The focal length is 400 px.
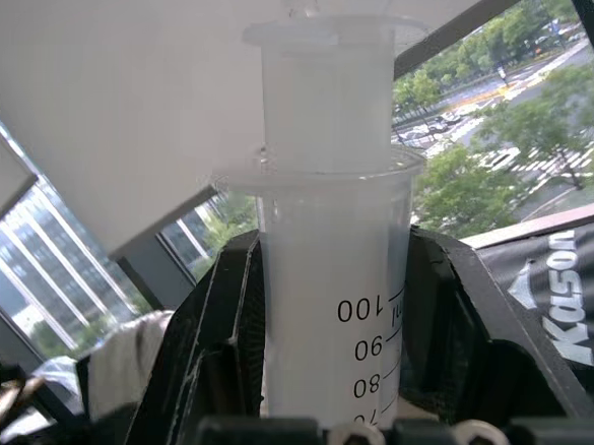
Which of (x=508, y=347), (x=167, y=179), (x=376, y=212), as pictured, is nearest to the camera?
(x=508, y=347)

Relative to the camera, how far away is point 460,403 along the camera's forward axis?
6.6 centimetres

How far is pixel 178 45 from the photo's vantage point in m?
0.690

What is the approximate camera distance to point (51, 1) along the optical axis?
2.492ft

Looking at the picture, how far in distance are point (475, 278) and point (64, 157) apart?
1.046m

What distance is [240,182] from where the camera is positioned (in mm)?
85

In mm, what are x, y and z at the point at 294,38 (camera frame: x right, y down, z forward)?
(0, -35, 76)

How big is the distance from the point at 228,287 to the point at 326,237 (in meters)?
0.022

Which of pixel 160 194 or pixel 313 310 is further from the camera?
pixel 160 194

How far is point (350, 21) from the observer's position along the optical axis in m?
0.075

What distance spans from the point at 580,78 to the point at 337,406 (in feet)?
3.316

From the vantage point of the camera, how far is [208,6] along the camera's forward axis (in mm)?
632

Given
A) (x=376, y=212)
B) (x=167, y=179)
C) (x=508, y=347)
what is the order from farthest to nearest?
(x=167, y=179)
(x=376, y=212)
(x=508, y=347)

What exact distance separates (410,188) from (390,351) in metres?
0.039

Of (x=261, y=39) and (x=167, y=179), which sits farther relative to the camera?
(x=167, y=179)

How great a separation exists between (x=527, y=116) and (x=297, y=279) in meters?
1.008

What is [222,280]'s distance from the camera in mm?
77

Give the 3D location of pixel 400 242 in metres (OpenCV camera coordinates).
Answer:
(0.022, 0.004, 0.086)

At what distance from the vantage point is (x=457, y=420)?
67 mm

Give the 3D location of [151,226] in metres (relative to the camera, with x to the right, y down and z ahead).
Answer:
(-0.329, 0.009, 0.903)

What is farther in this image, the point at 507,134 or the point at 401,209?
the point at 507,134

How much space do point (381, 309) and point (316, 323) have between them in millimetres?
15

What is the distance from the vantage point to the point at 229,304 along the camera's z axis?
70mm
